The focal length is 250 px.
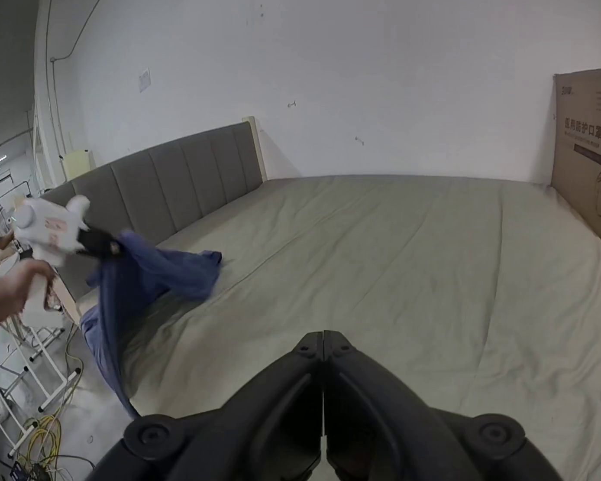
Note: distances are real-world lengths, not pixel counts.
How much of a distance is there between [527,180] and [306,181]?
106.6cm

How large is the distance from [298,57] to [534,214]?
1.20 metres

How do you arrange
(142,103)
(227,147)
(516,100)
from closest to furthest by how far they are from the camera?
(516,100) < (227,147) < (142,103)

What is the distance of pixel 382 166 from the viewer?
3.560ft

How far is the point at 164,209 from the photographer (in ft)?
2.90

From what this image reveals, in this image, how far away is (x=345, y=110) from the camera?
1034mm

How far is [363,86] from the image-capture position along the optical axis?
93.7 centimetres

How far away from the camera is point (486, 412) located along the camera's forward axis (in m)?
0.19

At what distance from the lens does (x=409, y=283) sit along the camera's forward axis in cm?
42.6

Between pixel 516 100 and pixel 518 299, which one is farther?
pixel 516 100

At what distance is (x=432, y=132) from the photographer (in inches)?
35.21

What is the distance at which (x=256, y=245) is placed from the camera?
0.69 metres

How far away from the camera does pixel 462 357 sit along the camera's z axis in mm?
267

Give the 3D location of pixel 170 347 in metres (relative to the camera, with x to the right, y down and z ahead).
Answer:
(-0.247, 0.200, 0.398)

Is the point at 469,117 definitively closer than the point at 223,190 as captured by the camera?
Yes

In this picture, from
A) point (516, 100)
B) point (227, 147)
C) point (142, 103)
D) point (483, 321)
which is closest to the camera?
point (483, 321)

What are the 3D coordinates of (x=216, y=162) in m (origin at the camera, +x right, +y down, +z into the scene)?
(-0.403, -0.367, 1.092)

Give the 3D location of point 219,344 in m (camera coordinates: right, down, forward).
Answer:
(-0.143, 0.180, 0.391)

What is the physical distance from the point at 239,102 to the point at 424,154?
106.0 cm

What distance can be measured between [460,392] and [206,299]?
49.9 cm

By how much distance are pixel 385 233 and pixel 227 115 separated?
125.7 cm

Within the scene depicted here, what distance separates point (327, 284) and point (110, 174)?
806 mm

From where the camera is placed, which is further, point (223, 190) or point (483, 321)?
point (223, 190)
